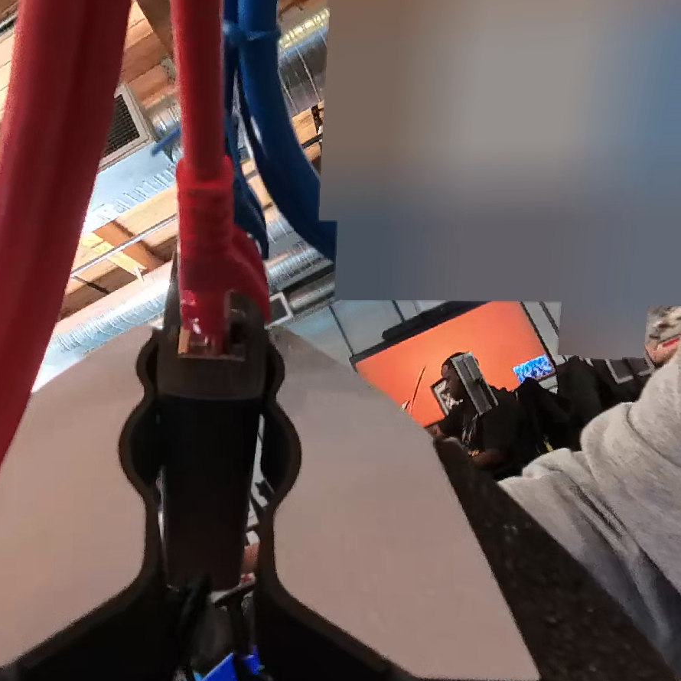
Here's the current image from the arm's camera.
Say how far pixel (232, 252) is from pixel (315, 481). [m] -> 0.037
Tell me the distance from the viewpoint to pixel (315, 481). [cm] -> 8.7
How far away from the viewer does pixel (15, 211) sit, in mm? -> 47
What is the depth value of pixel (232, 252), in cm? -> 9.5
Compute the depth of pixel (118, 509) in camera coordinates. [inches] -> 3.0
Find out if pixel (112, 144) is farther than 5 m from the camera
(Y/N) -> N
